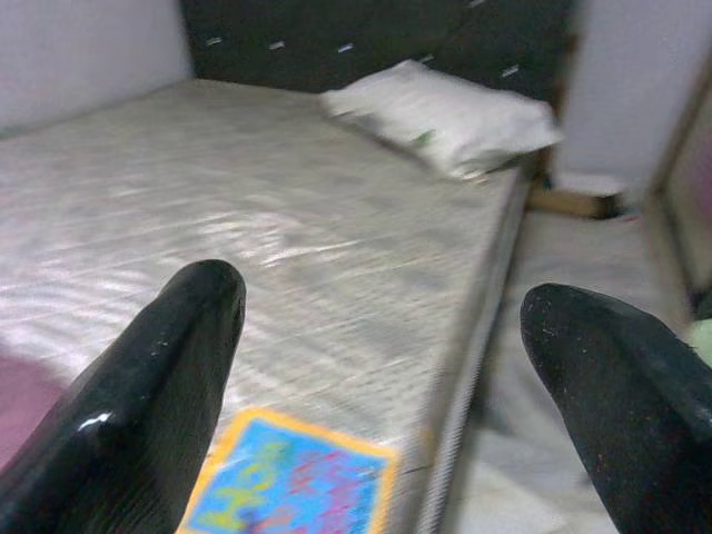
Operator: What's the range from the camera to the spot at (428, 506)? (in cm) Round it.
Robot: 52 cm
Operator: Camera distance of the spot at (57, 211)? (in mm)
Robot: 932 mm
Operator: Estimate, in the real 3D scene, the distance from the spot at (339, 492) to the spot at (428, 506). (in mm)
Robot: 127 mm
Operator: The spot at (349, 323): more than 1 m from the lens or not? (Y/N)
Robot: N
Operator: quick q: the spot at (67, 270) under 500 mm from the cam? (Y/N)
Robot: N
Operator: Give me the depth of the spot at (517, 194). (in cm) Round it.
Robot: 107 cm
